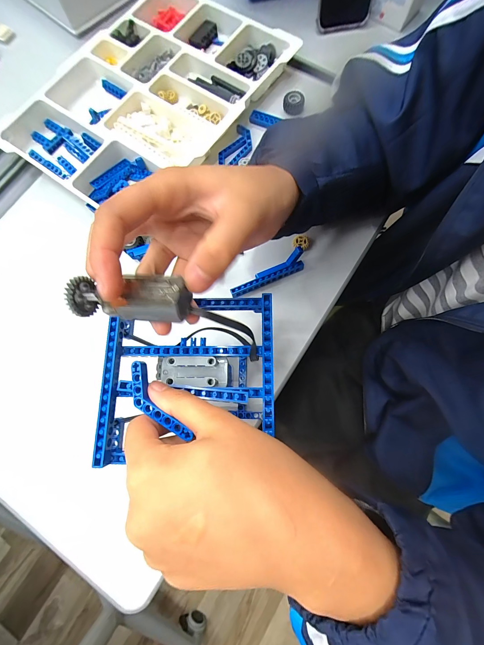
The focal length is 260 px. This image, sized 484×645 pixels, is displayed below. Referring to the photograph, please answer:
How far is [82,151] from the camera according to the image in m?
0.377

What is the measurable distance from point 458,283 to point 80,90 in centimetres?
56.0

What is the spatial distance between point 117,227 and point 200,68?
0.421 m

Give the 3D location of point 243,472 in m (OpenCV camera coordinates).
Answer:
(0.001, 0.069, 0.113)

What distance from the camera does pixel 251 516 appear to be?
105 millimetres

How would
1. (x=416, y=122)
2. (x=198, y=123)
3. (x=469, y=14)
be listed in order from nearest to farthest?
(x=469, y=14) → (x=416, y=122) → (x=198, y=123)

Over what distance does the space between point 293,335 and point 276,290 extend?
0.197ft

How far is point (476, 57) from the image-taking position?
0.650 feet

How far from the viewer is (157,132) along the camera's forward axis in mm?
380

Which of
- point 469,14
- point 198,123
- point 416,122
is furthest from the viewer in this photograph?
point 198,123

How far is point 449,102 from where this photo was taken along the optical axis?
0.724 ft

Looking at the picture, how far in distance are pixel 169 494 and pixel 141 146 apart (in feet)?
1.368

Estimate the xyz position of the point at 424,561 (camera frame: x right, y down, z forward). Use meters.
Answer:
(0.090, 0.120, 0.121)

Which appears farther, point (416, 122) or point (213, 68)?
point (213, 68)

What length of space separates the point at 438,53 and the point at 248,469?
0.330m

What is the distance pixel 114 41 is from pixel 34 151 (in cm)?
20.0

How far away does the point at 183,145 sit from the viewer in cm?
38.7

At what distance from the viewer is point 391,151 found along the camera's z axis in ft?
0.848

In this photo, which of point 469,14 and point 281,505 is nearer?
point 281,505

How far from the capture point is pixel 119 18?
1.423 ft

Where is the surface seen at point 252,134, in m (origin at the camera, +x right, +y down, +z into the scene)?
(0.015, -0.266, 0.385)

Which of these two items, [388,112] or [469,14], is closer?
[469,14]

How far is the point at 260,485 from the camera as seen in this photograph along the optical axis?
11.1cm
